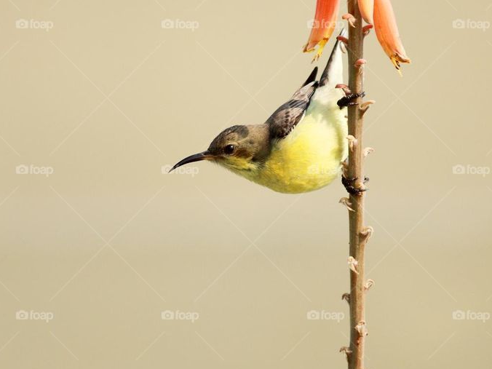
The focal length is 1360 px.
From this photo, how wide is the sunbird? Report lengths in centimeters. Roughly is fine.
Answer:
Approximately 4 cm.
